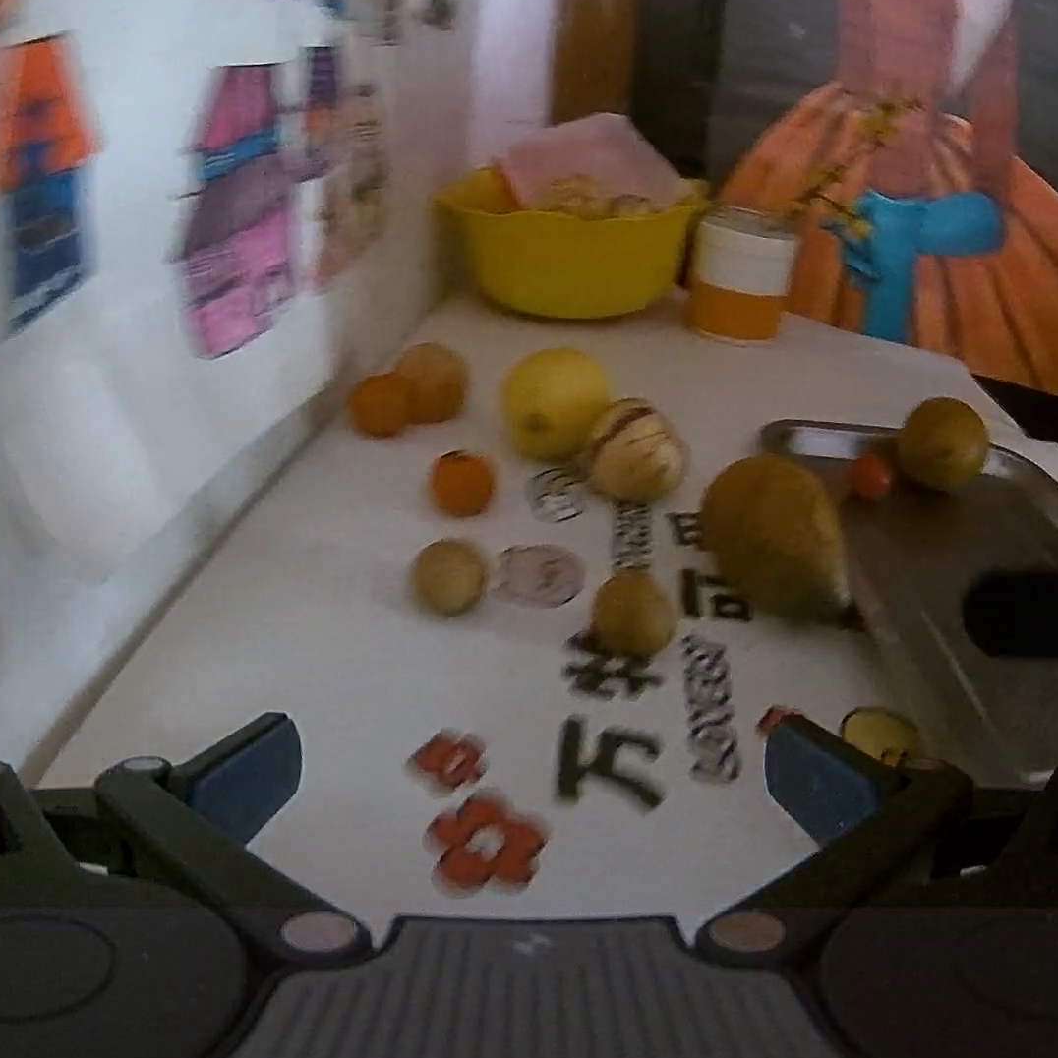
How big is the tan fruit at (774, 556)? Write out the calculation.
Actual size ≈ 6.2 cm
Edge pixels: (764, 454), (780, 614)
Size in the image = √((780 − 764)² + (614 − 454)²) = 161 px
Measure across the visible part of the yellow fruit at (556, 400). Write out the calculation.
Actual size ≈ 5.5 cm
Edge pixels: (556, 348), (556, 460)
Size in the image = 460 − 348 = 112 px
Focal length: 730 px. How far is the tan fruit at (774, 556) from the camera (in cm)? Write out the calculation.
Distance = focal length × actual size / size in the image = 730 × 6.2 / 161 = 28.1 cm
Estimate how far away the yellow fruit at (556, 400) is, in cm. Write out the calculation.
Distance = focal length × actual size / size in the image = 730 × 5.5 / 112 = 35.8 cm
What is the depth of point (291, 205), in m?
0.270
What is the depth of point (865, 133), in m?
0.727
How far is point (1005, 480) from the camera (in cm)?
39.6
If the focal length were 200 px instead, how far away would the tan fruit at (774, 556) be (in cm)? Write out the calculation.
Distance = focal length × actual size / size in the image = 200 × 6.2 / 161 = 7.7 cm
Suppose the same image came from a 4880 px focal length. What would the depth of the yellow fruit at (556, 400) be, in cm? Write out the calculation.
Distance = focal length × actual size / size in the image = 4880 × 5.5 / 112 = 239.6 cm
